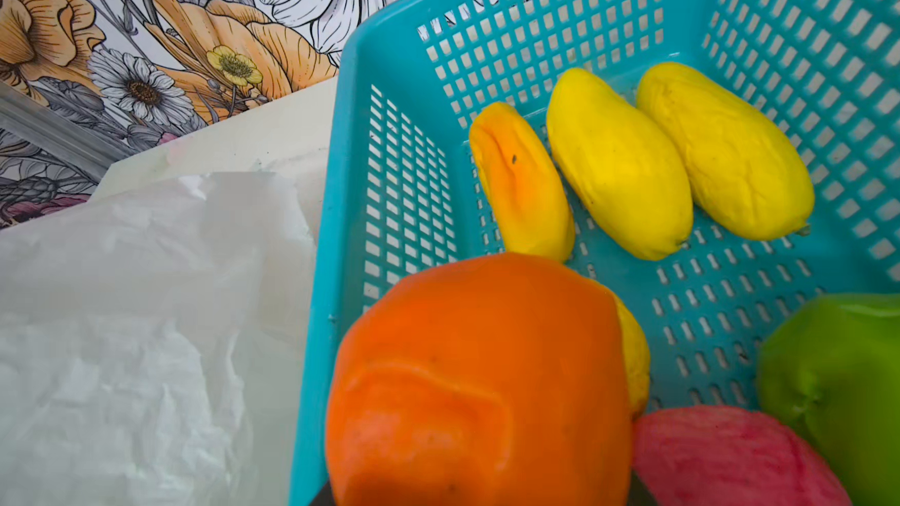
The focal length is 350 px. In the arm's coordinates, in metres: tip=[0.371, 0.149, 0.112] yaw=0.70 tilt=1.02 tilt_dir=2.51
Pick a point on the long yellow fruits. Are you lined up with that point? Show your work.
Long yellow fruits: pixel (615, 164)
Going straight down, the gripper lands at: (486, 433)
Offset right in the picture ≈ 0.051 m
Offset up in the picture ≈ 0.118 m
Picture right, in the arm's axes = (cos(yaw), sin(yaw)) = (cos(0.70), sin(0.70)) = (0.765, 0.644)
Picture up, in the arm's axes = (-sin(yaw), cos(yaw)) = (-0.644, 0.765)
Move = offset right × picture right + offset up × picture up = 0.051 × (0.765, 0.644) + 0.118 × (-0.644, 0.765) = (-0.037, 0.123) m
Target = tip + move = (0.371, 0.149) + (-0.037, 0.123) = (0.334, 0.272) m
Length of the move = √((-0.037)² + 0.123²) = 0.128 m
Lined up (within 0.02 m)? 0.128 ≥ 0.02, so no
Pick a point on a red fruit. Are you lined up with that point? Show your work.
Red fruit: pixel (735, 470)
Going straight down, the gripper lands at: (486, 433)
Offset right in the picture ≈ 0.069 m
Offset up in the picture ≈ -0.008 m
Picture right, in the arm's axes = (cos(yaw), sin(yaw)) = (cos(0.70), sin(0.70)) = (0.765, 0.644)
Picture up, in the arm's axes = (-sin(yaw), cos(yaw)) = (-0.644, 0.765)
Move = offset right × picture right + offset up × picture up = 0.069 × (0.765, 0.644) + (-0.008) × (-0.644, 0.765) = (0.058, 0.038) m
Target = tip + move = (0.371, 0.149) + (0.058, 0.038) = (0.429, 0.187) m
Length of the move = √(0.058² + 0.038²) = 0.069 m
Lined up (within 0.02 m)? 0.069 ≥ 0.02, so no
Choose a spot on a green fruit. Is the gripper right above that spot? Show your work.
Green fruit: pixel (879, 406)
Going straight down, the gripper lands at: (486, 433)
Offset right in the picture ≈ 0.111 m
Offset up in the picture ≈ 0.009 m
Picture right, in the arm's axes = (cos(yaw), sin(yaw)) = (cos(0.70), sin(0.70)) = (0.765, 0.644)
Picture up, in the arm's axes = (-sin(yaw), cos(yaw)) = (-0.644, 0.765)
Move = offset right × picture right + offset up × picture up = 0.111 × (0.765, 0.644) + 0.009 × (-0.644, 0.765) = (0.079, 0.078) m
Target = tip + move = (0.371, 0.149) + (0.079, 0.078) = (0.450, 0.227) m
Length of the move = √(0.079² + 0.078²) = 0.111 m
Lined up (within 0.02 m)? 0.111 ≥ 0.02, so no
